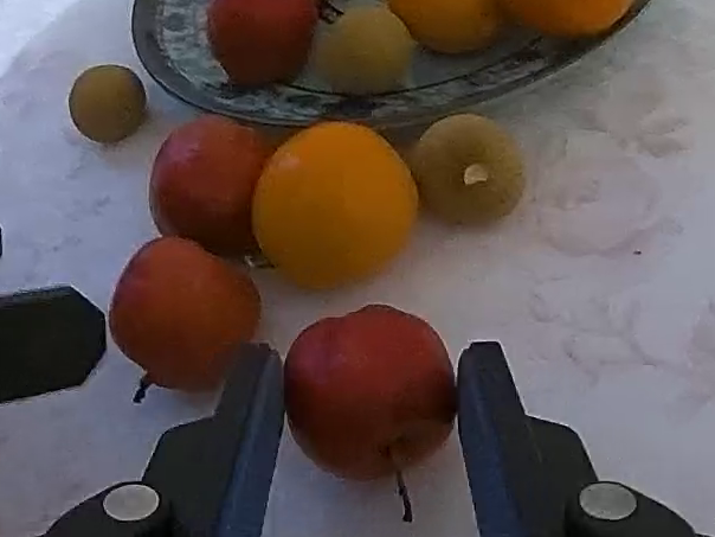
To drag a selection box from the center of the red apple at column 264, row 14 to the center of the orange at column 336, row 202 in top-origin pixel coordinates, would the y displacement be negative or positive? positive
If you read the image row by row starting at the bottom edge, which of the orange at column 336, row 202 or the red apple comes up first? the orange
